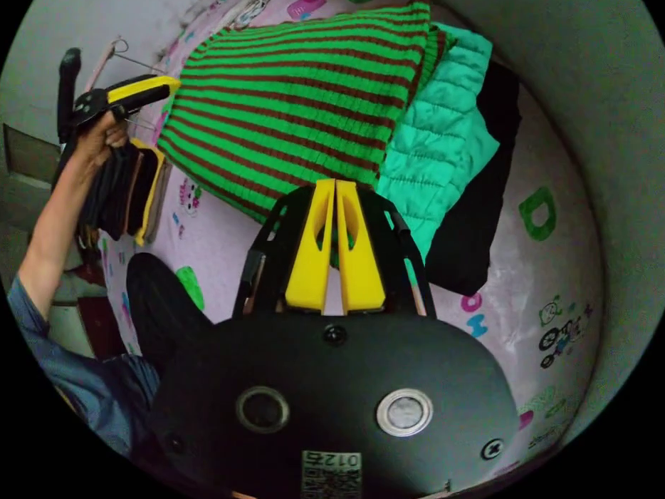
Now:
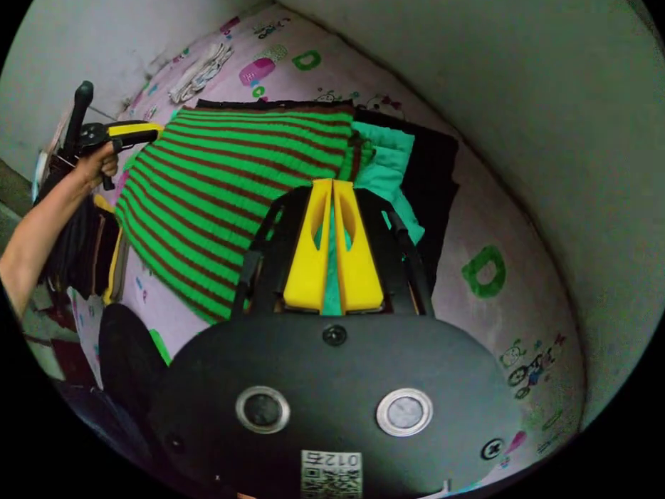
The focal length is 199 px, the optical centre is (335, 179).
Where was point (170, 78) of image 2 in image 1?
[209, 22]
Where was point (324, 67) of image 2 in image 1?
[380, 0]
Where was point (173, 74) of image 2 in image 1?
[211, 18]
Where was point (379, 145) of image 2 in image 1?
[460, 46]
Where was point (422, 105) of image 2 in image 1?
hidden
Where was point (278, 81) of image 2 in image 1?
[331, 12]
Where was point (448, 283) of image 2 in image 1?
[506, 216]
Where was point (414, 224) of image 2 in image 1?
[489, 135]
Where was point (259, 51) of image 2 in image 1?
out of view
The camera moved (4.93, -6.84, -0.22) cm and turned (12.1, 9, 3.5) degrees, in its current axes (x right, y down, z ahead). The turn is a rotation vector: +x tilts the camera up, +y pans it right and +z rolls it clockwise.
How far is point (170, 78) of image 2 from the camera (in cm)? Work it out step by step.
Match in image 1: (209, 22)
Lens distortion: too large to triangulate
Estimated depth ≈ 67.6 cm
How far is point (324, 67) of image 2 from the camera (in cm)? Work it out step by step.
Match in image 1: (380, 0)
Lens distortion: too large to triangulate
Estimated depth ≈ 48.1 cm
